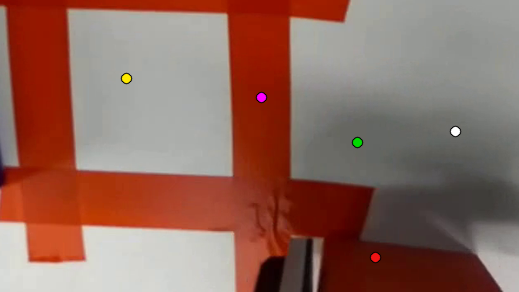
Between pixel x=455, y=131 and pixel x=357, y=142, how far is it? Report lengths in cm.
3 centimeters.
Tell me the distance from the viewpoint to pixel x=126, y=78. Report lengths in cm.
18 centimeters.
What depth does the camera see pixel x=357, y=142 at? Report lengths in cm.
17 centimeters.
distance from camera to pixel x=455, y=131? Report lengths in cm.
16 centimeters.
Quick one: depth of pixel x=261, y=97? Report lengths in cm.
17 centimeters.
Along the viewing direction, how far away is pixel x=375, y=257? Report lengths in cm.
16 centimeters.
